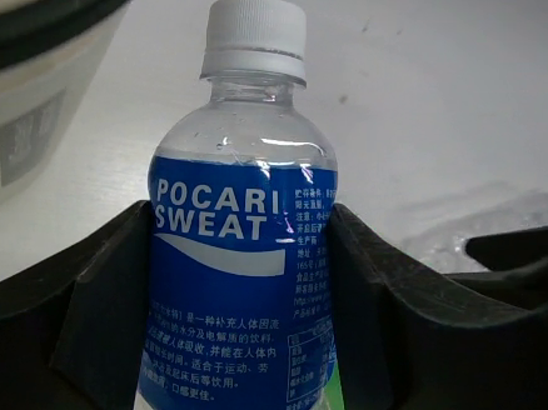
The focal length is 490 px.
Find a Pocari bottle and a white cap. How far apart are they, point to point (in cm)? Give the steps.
Pocari bottle: pixel (238, 351), depth ≈ 11.8 cm
White cap: pixel (254, 33), depth ≈ 13.5 cm
Gap in the image plane ≈ 8.2 cm
Depth gap = 13.5 − 11.8 = 1.7 cm
Distance = √(gap in the image plane² + depth gap²) = √(8.2² + 1.7²) = 8.4 cm
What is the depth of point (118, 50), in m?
0.381
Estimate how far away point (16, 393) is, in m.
0.063
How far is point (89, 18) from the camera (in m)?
0.119
